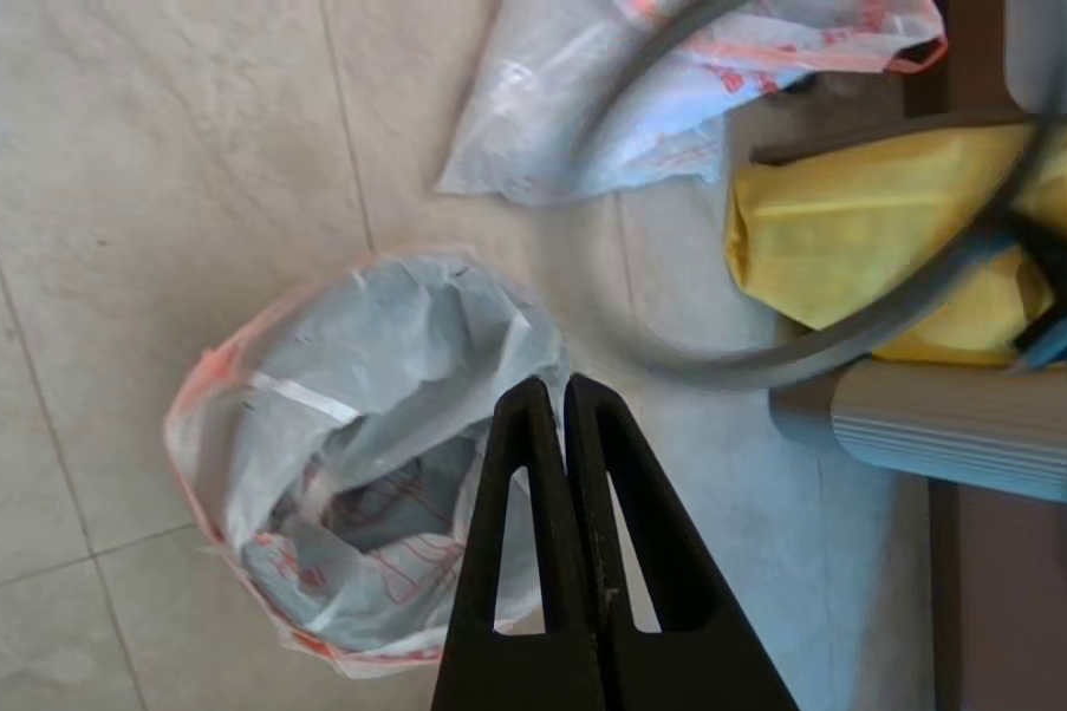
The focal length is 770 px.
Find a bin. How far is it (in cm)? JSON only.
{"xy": [382, 477], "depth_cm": 60.8}
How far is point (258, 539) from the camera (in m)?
0.440
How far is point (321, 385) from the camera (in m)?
0.436
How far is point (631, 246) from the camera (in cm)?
87.5
